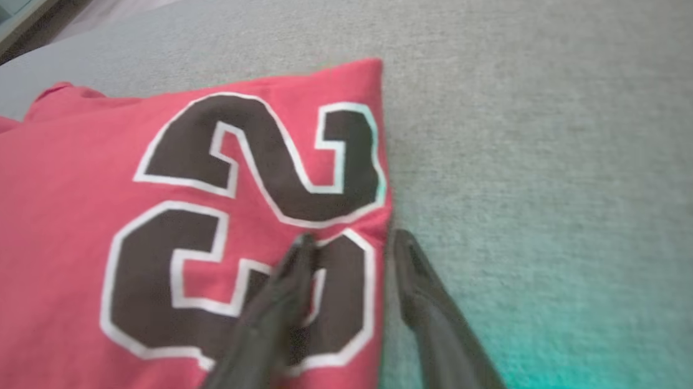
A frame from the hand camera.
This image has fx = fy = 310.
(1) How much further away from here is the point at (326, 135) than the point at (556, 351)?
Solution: ~1.1 inches
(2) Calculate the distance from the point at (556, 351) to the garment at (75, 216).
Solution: ~5.4 inches
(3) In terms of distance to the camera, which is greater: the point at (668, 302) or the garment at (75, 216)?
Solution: the garment at (75, 216)
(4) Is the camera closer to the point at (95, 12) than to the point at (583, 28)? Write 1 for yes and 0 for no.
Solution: 0
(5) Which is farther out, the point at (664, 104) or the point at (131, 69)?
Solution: the point at (131, 69)
